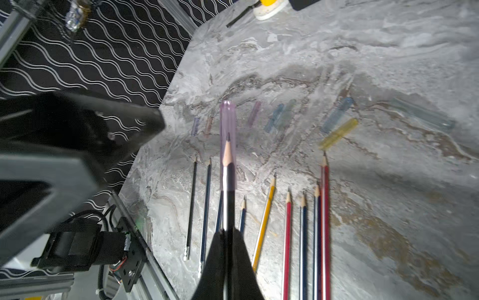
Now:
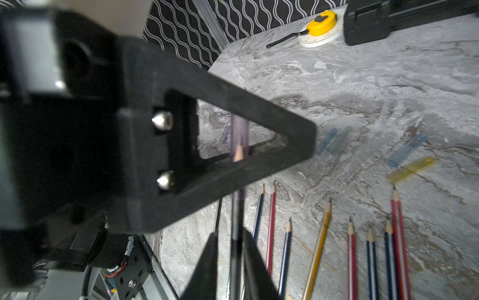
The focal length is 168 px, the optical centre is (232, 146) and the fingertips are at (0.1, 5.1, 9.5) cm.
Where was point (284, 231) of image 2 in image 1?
[241, 208]
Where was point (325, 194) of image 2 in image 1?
[272, 169]
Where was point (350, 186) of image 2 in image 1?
[291, 158]
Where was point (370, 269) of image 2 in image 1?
[300, 230]
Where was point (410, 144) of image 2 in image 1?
[340, 108]
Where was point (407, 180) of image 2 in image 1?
[336, 145]
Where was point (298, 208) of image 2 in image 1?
[251, 186]
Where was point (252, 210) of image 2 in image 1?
[217, 194]
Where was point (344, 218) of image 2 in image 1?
[285, 189]
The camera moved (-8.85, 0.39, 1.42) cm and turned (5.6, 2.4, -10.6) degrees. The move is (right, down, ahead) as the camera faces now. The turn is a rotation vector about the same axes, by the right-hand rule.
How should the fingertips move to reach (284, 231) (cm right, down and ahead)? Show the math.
Match in image 1: (241, 208)
Lens distortion: small
Corrected for the turn = (241, 208) rotated by (-5.6, -2.4, 10.6) degrees = (221, 227)
Shift in x = 221 - 284 = -63 px
Pixels from centre = 221 - 232 = -11 px
Depth = (focal length * move right - pixels from centre * move ahead) / shift = (168 * (-8.85) - (-11) * 1.42) / (-63) = (-1486.8 - (-15.62)) / (-63) = -1471.18 / (-63) = 23.4 cm
Right of the camera: about 7.4 cm
Down from the camera: about 10.9 cm
Offset = (right, down, depth) - fingertips = (7.4, 10.9, 23.4) - (0.1, 5.1, 9.5) = (7.3, 5.8, 13.9) cm
Between the fingers? no
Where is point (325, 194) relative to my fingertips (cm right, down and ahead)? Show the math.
Match in image 1: (272, 169)
Lens distortion: small
Corrected for the turn = (272, 169) rotated by (-5.6, -2.4, 10.6) degrees = (259, 192)
Shift in x = 259 - 325 = -66 px
Pixels from centre = 259 - 232 = 27 px
Depth = (focal length * move right - pixels from centre * move ahead) / shift = (168 * (-8.85) - 27 * 1.42) / (-66) = (-1486.8 - 38.34) / (-66) = -1525.14 / (-66) = 23.1 cm
Right of the camera: about 12.9 cm
Down from the camera: about 6.1 cm
Offset = (right, down, depth) - fingertips = (12.9, 6.1, 23.1) - (0.1, 5.1, 9.5) = (12.8, 1.0, 13.6) cm
Between the fingers? no
